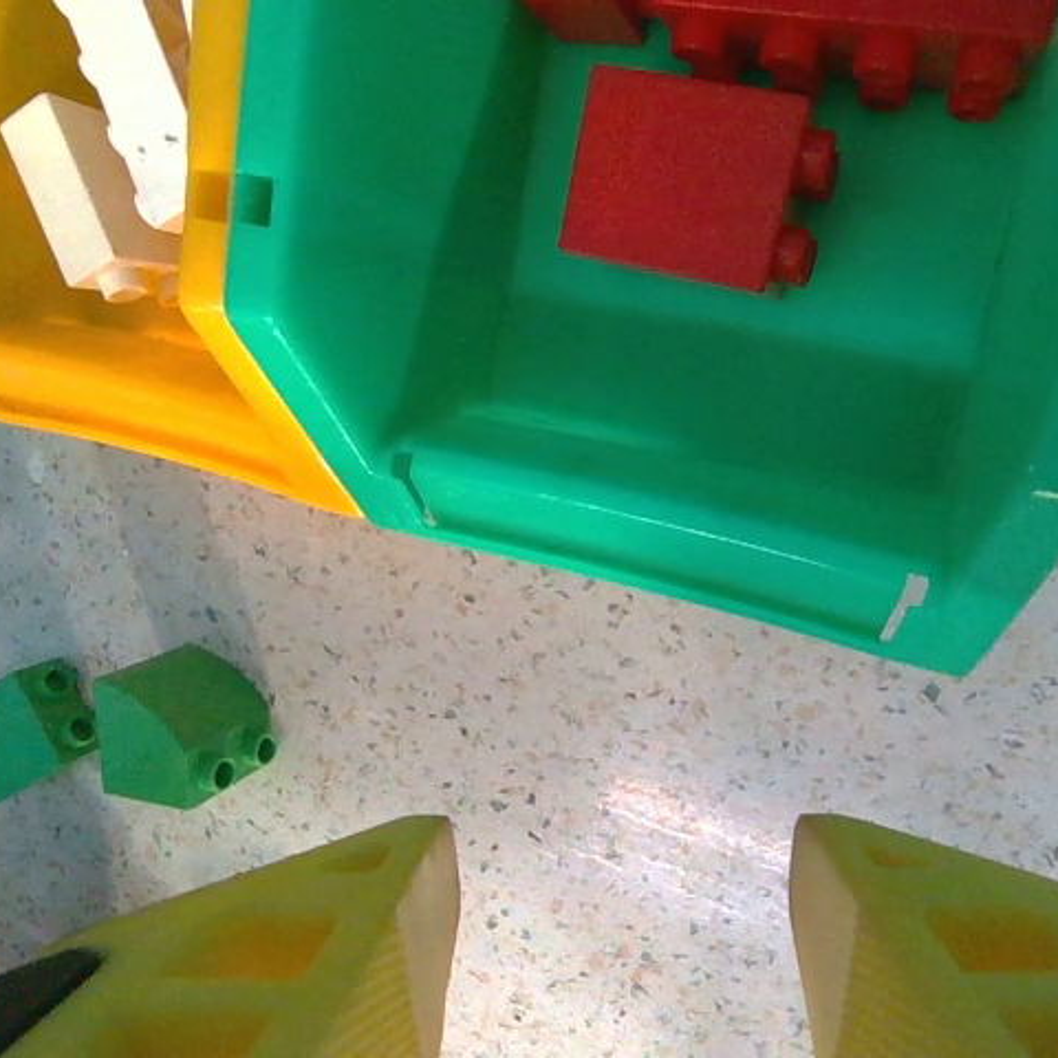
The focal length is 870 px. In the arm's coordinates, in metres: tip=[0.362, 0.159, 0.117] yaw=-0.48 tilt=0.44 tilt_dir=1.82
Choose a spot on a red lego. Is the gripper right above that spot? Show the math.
Red lego: pixel (691, 166)
Going straight down, the gripper lands at: (762, 633)
Offset right in the image: about -0.007 m
Offset up in the image: about 0.090 m
Image right, in the arm's axes = (cos(yaw), sin(yaw)) = (cos(-0.48), sin(-0.48)) = (0.887, -0.462)
Image up, in the arm's axes = (-sin(yaw), cos(yaw)) = (0.462, 0.887)
Move = offset right * image right + offset up * image up = -0.007 * (0.887, -0.462) + 0.090 * (0.462, 0.887) = (0.035, 0.083) m
New position = tip + move = (0.362, 0.159) + (0.035, 0.083) = (0.397, 0.242) m
Length of the move = sqrt(0.035^2 + 0.083^2) = 0.090 m
Lined up (within 0.02 m)? 0.090 >= 0.02, so no
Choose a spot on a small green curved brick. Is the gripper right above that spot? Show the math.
Small green curved brick: pixel (181, 717)
Going straight down, the gripper lands at: (762, 633)
Offset right in the image: about -0.143 m
Offset up in the image: about -0.025 m
Image right, in the arm's axes = (cos(yaw), sin(yaw)) = (cos(-0.48), sin(-0.48)) = (0.887, -0.462)
Image up, in the arm's axes = (-sin(yaw), cos(yaw)) = (0.462, 0.887)
Move = offset right * image right + offset up * image up = -0.143 * (0.887, -0.462) + (-0.025) * (0.462, 0.887) = (-0.138, 0.044) m
New position = tip + move = (0.362, 0.159) + (-0.138, 0.044) = (0.224, 0.203) m
Length of the move = sqrt((-0.138)^2 + 0.044^2) = 0.145 m
Lined up (within 0.02 m)? 0.145 >= 0.02, so no
